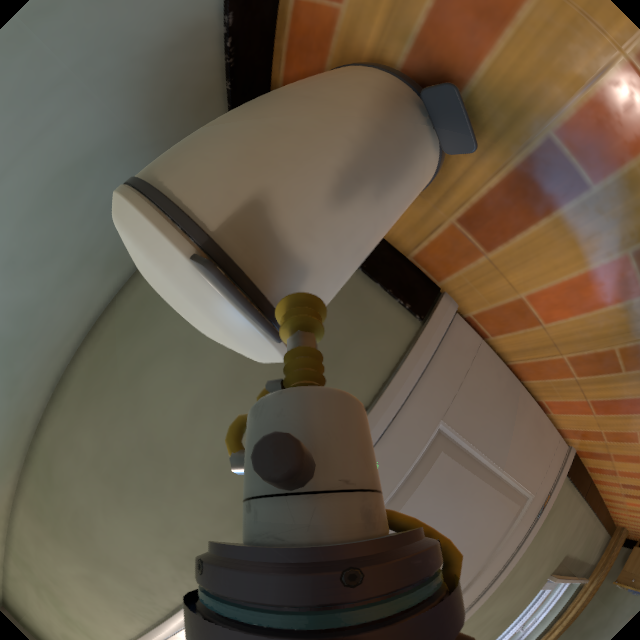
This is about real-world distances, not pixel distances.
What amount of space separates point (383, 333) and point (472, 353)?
0.246 metres

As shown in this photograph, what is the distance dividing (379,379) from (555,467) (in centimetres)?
82.0

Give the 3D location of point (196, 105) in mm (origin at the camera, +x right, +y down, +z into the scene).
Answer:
(-196, -340, 281)

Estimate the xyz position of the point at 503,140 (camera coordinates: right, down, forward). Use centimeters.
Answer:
(23.4, -22.9, 21.7)

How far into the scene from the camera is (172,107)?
0.249 metres

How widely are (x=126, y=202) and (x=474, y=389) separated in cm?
68.7

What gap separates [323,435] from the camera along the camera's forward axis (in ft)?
0.196

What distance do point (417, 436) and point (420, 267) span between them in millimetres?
369

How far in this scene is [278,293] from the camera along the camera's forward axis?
0.579 ft

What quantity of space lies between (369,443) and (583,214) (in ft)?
1.321

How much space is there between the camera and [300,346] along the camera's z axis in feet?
0.321

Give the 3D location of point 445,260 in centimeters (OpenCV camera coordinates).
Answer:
(25.4, -12.0, 47.6)

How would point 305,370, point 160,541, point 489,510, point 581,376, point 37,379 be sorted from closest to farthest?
point 305,370
point 37,379
point 160,541
point 581,376
point 489,510

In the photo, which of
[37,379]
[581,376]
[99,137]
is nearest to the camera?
[99,137]

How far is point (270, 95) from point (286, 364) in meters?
0.251

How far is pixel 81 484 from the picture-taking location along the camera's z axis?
32.2cm

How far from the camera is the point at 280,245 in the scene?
16.6 cm

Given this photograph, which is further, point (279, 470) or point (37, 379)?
point (37, 379)

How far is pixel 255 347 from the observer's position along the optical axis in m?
0.191

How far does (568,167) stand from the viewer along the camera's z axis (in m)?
0.174

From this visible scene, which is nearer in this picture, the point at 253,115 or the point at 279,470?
the point at 279,470

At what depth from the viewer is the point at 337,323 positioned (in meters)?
0.503

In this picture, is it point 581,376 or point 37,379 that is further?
point 581,376
